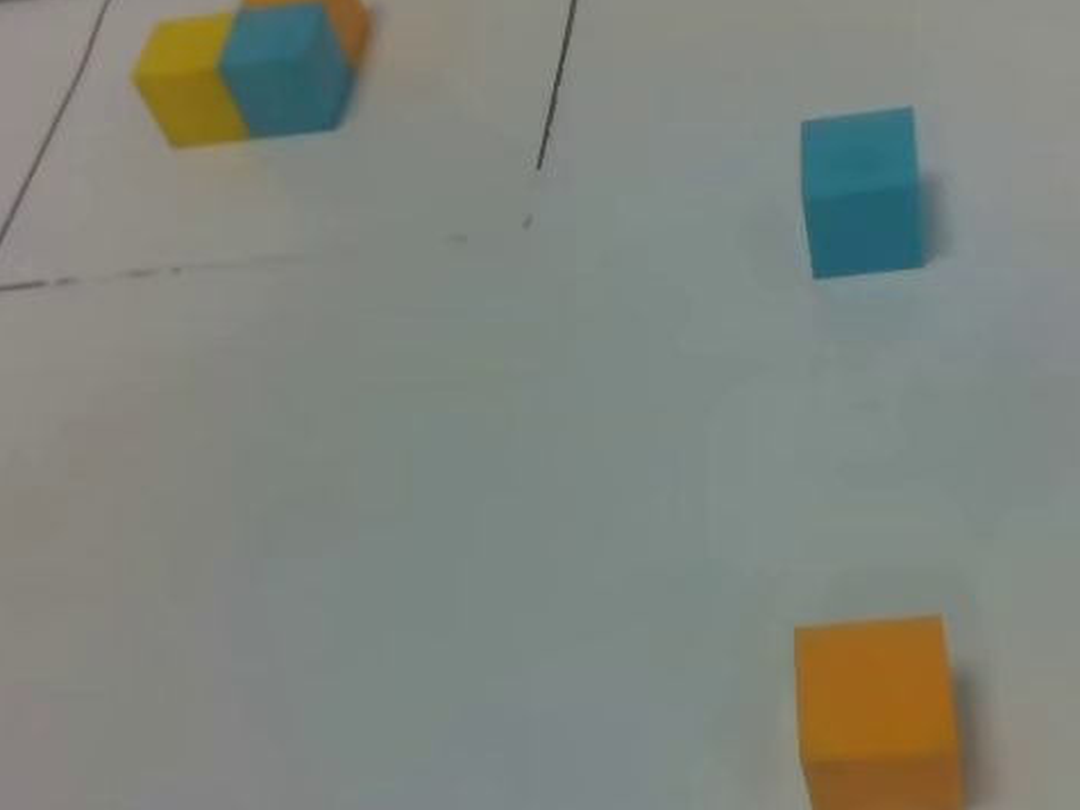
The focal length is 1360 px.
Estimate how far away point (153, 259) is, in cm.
59.4
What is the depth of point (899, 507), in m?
0.432
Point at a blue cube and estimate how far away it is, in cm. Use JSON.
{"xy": [858, 193], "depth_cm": 47.0}
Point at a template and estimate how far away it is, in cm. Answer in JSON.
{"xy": [252, 64], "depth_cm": 60.0}
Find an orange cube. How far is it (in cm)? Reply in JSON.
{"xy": [876, 718], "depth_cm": 35.3}
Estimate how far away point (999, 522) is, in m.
0.421
